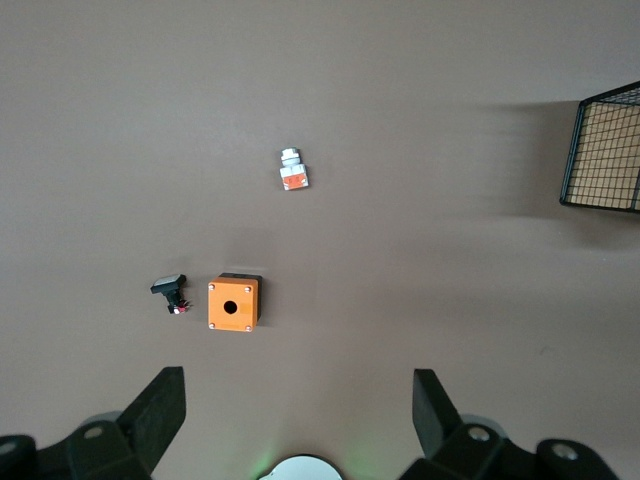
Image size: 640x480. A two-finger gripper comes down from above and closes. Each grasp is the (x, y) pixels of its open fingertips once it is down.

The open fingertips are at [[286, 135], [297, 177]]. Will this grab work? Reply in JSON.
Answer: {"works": false, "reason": "finger_hits_object"}

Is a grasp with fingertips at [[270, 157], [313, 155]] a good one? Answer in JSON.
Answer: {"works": true}

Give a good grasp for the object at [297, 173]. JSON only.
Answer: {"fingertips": [[277, 172], [311, 165]]}

